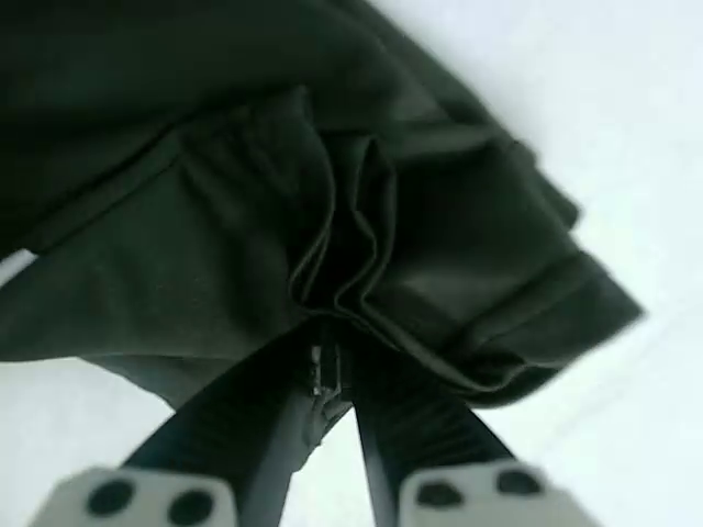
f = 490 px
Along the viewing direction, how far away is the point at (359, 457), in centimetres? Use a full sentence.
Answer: The point at (359, 457) appears at a camera distance of 18.4 cm.
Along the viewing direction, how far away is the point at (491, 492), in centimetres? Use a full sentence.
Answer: The point at (491, 492) appears at a camera distance of 7.4 cm.
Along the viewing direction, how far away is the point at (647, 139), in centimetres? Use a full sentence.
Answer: The point at (647, 139) appears at a camera distance of 14.6 cm.
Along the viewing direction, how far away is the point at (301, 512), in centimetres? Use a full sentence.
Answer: The point at (301, 512) appears at a camera distance of 19.4 cm.
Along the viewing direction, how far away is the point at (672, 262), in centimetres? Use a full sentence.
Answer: The point at (672, 262) appears at a camera distance of 16.0 cm.
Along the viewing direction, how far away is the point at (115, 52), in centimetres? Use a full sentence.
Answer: The point at (115, 52) appears at a camera distance of 13.0 cm.
